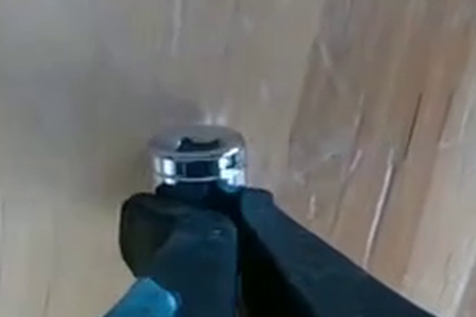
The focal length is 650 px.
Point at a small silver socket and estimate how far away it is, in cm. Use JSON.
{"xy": [195, 157], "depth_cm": 10.5}
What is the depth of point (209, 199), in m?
0.10
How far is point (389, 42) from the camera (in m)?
0.11
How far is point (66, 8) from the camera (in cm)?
10.8
